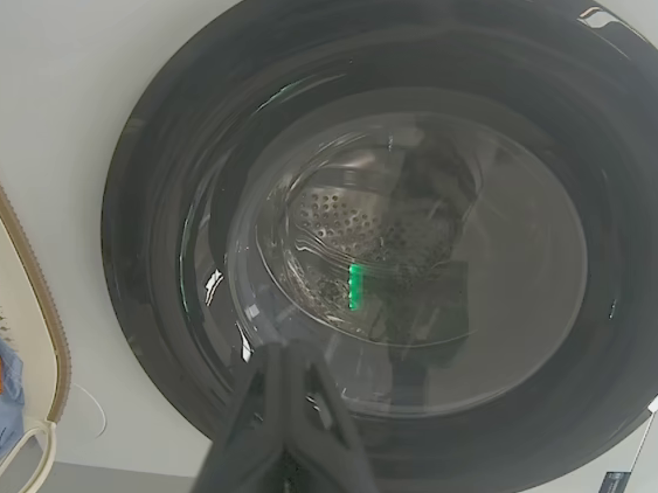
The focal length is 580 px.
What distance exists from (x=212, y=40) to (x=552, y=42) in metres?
0.21

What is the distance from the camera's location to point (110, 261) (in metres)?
0.46

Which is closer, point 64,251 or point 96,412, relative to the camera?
point 64,251

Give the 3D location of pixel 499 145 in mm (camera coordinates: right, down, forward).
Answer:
(122, -72, 430)

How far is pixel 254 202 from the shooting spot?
0.46 metres

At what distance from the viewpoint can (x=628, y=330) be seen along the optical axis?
1.471 ft

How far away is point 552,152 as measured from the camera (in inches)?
16.13

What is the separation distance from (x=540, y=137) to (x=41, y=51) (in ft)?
1.16

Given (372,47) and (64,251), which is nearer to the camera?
(372,47)

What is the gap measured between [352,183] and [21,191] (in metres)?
0.27

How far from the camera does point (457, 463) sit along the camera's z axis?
527 mm

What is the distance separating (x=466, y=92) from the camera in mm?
392

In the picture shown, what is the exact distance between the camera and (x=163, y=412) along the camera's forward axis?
605 millimetres

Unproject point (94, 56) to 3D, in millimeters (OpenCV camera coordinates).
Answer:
(-166, -134, 405)

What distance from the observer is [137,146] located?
16.06 inches

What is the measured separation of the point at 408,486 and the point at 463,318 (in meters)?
0.16

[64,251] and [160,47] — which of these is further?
[64,251]

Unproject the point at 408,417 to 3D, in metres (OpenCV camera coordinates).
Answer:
(0.072, 0.159, 0.540)

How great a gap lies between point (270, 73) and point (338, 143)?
84mm

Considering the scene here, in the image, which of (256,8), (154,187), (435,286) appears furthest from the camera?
(435,286)

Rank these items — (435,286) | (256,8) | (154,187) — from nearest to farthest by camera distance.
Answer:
(256,8) → (154,187) → (435,286)

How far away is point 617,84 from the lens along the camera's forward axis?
35.7 centimetres

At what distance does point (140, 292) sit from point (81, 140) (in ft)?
0.42
